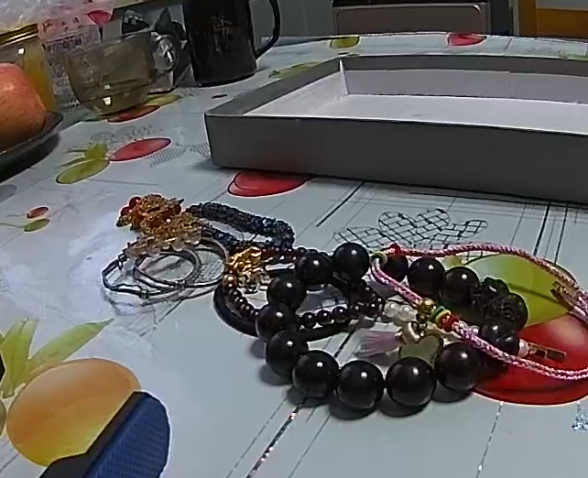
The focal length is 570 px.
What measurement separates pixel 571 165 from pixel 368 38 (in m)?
0.61

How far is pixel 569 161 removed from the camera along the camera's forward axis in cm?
24.3

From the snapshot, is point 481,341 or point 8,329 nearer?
point 481,341

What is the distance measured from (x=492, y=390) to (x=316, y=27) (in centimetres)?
174.1

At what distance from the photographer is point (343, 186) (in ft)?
1.04

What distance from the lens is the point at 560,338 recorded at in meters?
0.17

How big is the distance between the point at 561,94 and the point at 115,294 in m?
0.35

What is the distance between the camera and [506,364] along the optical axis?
0.16 m

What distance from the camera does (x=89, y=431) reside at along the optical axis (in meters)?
0.17

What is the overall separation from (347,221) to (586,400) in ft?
0.51

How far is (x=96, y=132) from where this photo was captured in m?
0.55

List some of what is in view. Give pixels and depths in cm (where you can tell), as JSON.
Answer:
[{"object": "large black bead bracelet", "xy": [368, 374]}, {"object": "black mug", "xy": [224, 32], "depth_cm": 62.4}, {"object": "empty grey tray", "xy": [444, 156], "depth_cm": 28.0}]

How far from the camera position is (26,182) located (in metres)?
0.44

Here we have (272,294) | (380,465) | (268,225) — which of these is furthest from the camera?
(268,225)

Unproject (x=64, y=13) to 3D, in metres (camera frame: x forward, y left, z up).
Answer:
(0.664, 0.314, 0.293)

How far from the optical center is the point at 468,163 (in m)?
0.28

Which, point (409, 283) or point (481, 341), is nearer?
point (481, 341)

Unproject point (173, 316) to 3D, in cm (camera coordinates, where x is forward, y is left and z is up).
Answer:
(22.5, 4.9, -3.1)
